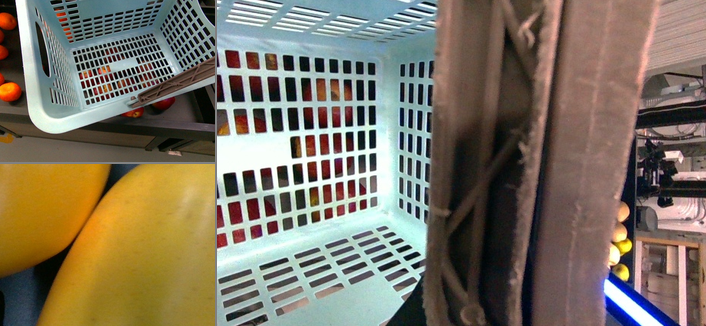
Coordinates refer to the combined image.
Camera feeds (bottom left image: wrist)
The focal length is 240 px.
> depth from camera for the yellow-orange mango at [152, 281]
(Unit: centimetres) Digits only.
6.0
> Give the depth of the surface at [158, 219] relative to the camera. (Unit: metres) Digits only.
0.063
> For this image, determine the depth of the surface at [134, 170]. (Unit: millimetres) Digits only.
74
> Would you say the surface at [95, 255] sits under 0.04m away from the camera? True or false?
false
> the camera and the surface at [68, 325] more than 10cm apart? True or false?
false
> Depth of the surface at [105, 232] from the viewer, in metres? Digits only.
0.065
